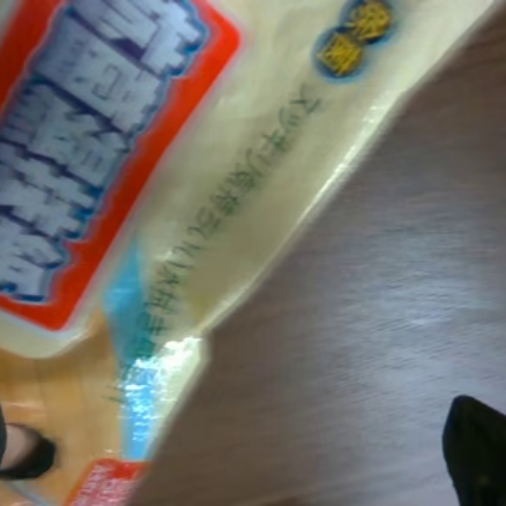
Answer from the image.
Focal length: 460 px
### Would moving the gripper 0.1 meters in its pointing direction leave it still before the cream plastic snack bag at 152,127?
No

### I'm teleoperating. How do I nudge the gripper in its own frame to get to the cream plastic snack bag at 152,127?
It's 0.020 meters left, 0.049 meters up and 0.060 meters forward.

